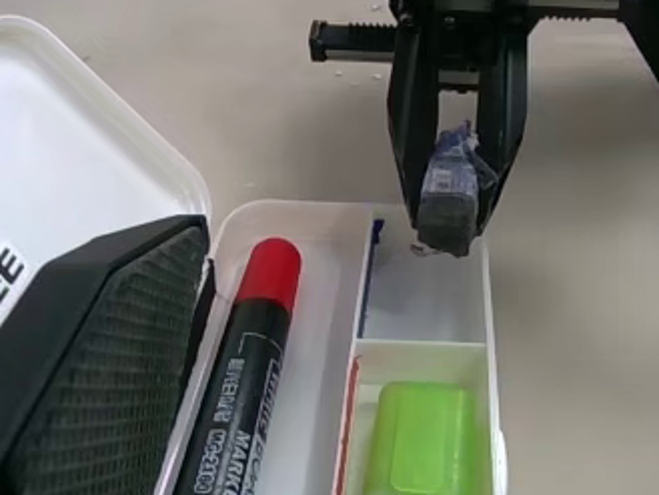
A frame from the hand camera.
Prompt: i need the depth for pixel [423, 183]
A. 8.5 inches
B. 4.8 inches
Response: A.

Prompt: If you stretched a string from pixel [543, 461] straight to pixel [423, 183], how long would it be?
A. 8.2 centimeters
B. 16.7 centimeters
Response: A.

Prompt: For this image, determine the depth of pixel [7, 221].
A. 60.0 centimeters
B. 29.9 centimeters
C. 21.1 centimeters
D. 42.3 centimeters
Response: C.

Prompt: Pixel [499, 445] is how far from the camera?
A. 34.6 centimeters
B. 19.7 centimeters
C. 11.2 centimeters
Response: B.

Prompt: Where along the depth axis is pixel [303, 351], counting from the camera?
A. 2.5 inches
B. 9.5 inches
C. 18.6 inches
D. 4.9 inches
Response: B.

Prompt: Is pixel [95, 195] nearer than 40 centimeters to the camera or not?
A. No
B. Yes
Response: B.

